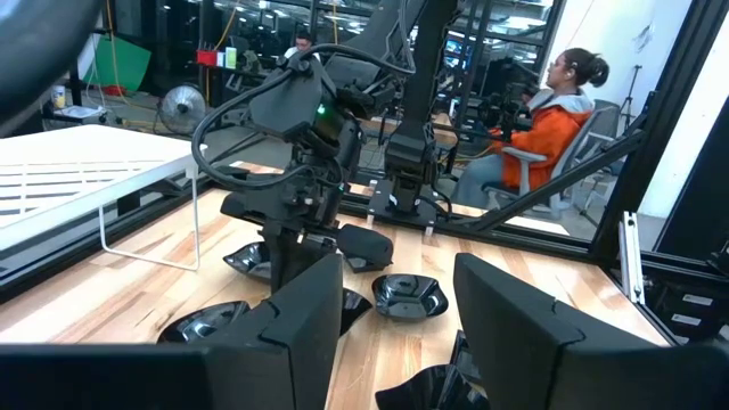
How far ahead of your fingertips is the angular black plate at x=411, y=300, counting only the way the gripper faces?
262 millimetres
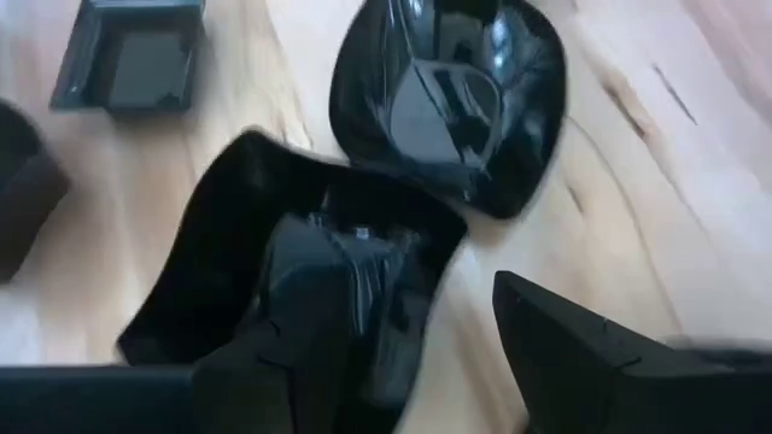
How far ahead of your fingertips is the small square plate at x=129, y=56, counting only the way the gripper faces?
97 millimetres
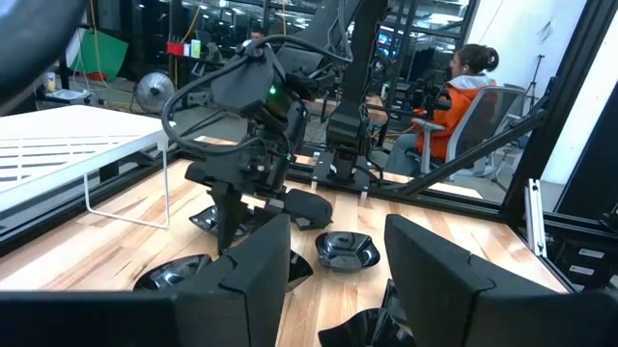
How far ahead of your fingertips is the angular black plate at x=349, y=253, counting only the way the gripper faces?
262 millimetres
